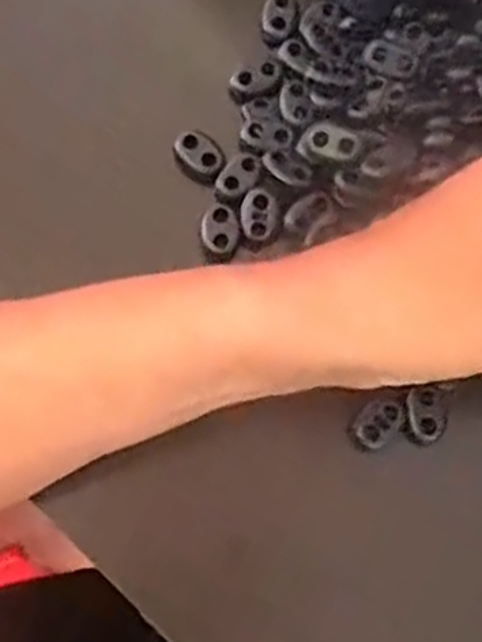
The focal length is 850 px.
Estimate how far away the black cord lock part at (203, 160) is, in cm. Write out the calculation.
Endpoints: (175, 139), (220, 172)
True size ≈ 2.2 cm
Apparent size = √((220 − 175)² + (172 − 139)²) = 56 px
Distance from the camera = focal length × true size / apparent size = 850 × 2.2 / 56 = 33.4 cm
